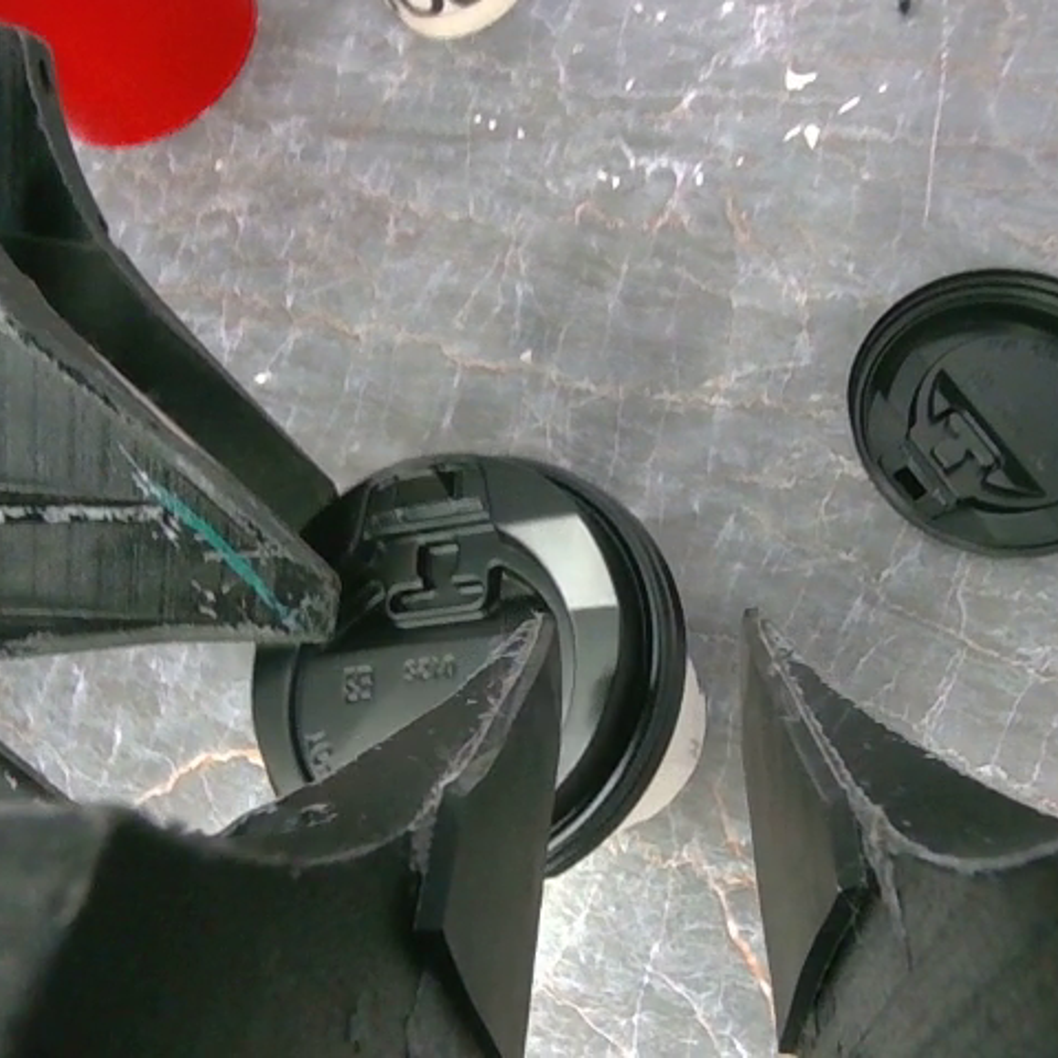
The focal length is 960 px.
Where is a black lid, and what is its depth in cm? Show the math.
Position in the image: (1010, 386)
Opposite edges: (1012, 272), (1012, 554)
Size in the image = 554 − 272 = 282 px
True size ≈ 8.8 cm
Distance from the camera = focal length × true size ÷ size in the image = 960 × 8.8 ÷ 282 = 30.0 cm
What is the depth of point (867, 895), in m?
0.060
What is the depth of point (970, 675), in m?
0.277
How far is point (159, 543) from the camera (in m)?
0.163
